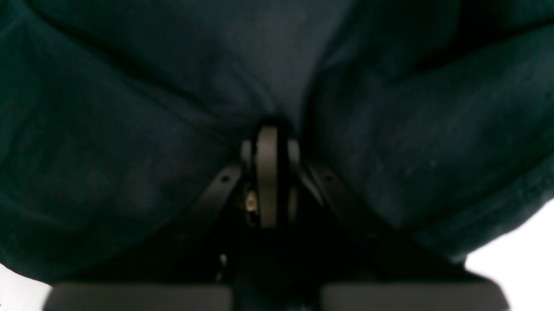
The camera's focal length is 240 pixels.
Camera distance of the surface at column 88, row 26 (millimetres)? 102 millimetres
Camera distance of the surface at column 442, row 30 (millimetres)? 98 millimetres
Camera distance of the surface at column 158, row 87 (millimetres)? 107 millimetres
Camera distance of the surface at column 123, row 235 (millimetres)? 122 millimetres
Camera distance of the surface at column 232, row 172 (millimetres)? 87 millimetres
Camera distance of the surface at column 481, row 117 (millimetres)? 102 millimetres
